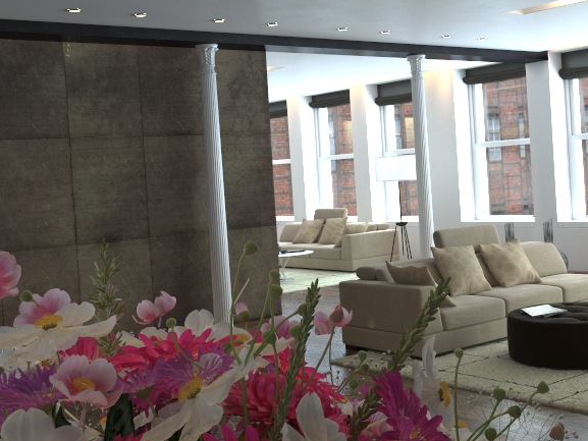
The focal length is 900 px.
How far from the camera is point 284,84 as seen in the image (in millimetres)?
14366

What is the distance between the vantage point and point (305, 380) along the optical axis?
567 millimetres

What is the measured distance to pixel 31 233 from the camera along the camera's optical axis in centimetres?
834

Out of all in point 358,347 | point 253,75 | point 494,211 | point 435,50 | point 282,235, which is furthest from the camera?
point 282,235

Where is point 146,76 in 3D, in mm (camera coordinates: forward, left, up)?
(9005, 1462, 1427)

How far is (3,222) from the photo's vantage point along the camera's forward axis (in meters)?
8.19

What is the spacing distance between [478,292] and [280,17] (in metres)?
3.10

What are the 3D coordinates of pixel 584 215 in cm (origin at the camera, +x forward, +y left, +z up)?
(1223, -399, 7)

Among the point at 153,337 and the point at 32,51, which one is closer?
the point at 153,337

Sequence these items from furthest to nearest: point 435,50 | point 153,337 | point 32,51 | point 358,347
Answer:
1. point 435,50
2. point 32,51
3. point 358,347
4. point 153,337

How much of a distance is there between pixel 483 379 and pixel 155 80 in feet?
15.1

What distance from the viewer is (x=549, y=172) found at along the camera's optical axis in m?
12.2

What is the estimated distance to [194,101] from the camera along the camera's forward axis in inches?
367

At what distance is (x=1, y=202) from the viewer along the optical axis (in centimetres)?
818

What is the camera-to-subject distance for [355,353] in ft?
24.9

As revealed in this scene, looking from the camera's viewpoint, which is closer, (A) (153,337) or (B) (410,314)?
(A) (153,337)

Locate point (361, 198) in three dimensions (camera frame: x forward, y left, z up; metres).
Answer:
(15.47, -1.16, 0.39)

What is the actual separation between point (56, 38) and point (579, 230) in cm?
724

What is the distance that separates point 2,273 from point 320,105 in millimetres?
16124

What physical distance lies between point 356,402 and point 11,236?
804 centimetres

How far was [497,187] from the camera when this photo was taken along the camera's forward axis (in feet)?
44.1

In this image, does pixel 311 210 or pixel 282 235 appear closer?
pixel 282 235

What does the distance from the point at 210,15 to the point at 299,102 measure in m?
8.66
